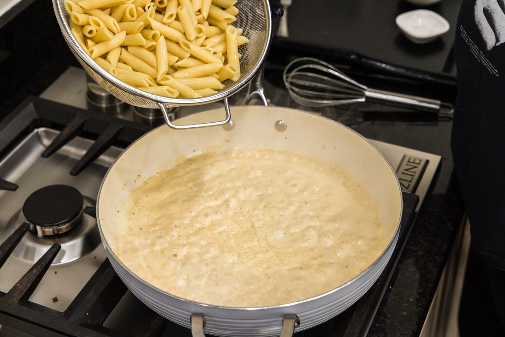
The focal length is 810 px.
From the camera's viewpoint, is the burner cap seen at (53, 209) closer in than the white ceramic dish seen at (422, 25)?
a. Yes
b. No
a. Yes
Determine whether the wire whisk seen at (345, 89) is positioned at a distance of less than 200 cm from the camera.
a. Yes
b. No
a. Yes
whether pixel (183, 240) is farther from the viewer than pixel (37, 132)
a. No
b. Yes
a. No
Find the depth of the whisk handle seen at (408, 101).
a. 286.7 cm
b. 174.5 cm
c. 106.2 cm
c. 106.2 cm
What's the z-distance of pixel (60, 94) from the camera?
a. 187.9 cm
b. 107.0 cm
b. 107.0 cm
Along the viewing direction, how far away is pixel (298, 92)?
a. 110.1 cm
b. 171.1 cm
a. 110.1 cm
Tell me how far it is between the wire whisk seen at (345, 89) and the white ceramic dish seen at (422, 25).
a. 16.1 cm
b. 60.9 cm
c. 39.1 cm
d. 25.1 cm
a. 16.1 cm
